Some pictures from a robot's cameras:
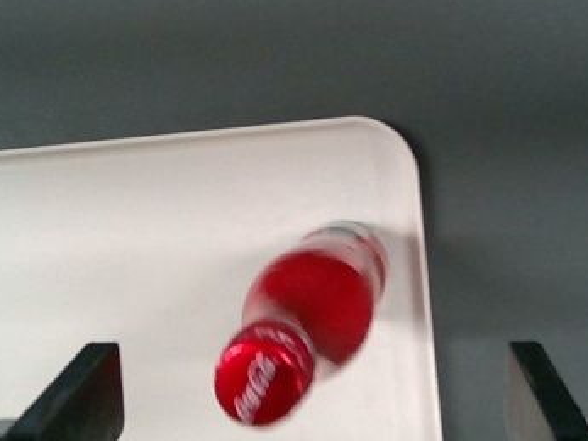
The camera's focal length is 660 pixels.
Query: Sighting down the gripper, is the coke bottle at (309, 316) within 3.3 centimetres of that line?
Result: Yes
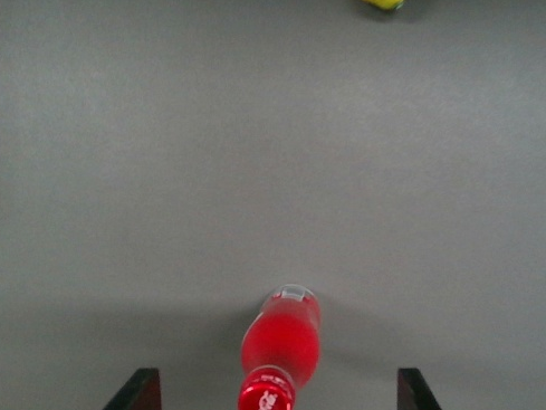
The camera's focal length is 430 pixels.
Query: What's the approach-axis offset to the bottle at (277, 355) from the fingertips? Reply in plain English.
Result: Estimated 7.7 centimetres.
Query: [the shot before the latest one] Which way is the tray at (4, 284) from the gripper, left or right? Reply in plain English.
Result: For the tray at (4, 284), it's left.
